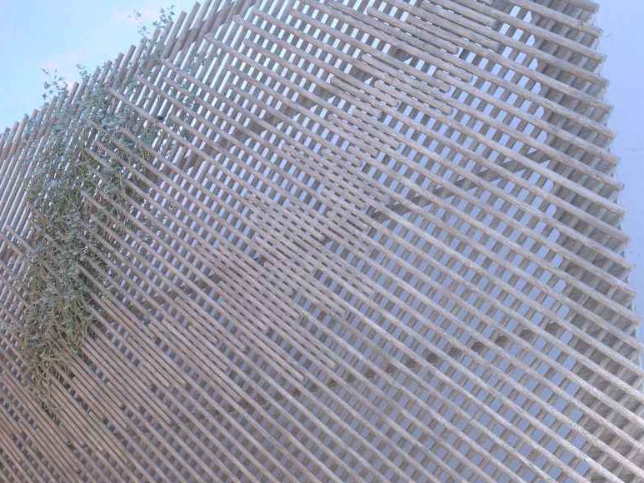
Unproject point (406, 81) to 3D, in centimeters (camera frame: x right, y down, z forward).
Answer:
(41, -72, 375)

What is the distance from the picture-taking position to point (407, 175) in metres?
3.64

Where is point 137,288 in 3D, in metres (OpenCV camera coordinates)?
(-1.13, 0.29, 4.39)

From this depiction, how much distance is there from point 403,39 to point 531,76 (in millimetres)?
731

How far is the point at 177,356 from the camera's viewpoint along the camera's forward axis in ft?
19.9

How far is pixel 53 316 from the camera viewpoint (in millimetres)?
4496

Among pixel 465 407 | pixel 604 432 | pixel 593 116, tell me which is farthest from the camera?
pixel 593 116

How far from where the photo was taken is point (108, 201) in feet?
15.6

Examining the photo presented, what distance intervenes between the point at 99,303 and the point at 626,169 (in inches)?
126

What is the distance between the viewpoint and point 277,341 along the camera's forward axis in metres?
3.76

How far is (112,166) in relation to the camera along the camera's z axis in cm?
488

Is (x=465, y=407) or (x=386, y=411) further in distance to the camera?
(x=386, y=411)

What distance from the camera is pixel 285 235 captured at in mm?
3950

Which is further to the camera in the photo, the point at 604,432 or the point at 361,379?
the point at 361,379

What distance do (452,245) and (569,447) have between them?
6.85 ft

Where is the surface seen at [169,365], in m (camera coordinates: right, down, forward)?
(-0.90, 0.70, 4.07)

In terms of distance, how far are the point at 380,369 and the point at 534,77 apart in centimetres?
141

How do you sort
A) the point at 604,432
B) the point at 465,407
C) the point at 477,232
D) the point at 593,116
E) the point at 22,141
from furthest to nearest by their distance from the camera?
the point at 22,141 > the point at 477,232 > the point at 593,116 > the point at 465,407 > the point at 604,432

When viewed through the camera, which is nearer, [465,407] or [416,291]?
[465,407]

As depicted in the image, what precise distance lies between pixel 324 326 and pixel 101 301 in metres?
1.74

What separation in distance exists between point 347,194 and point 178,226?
4.07 ft

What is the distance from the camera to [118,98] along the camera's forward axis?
4.98 metres

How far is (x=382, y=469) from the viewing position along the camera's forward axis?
124 inches
